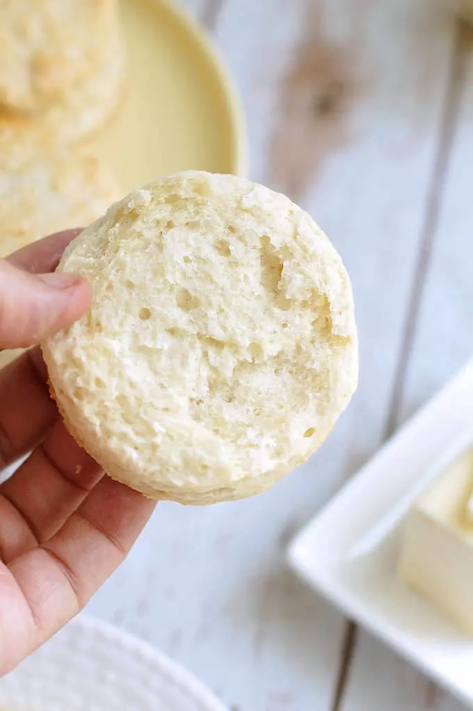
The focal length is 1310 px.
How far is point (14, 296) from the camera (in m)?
0.258
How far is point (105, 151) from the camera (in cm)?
41.0
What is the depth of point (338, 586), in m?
0.357
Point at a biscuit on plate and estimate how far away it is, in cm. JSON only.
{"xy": [205, 339], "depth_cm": 27.7}
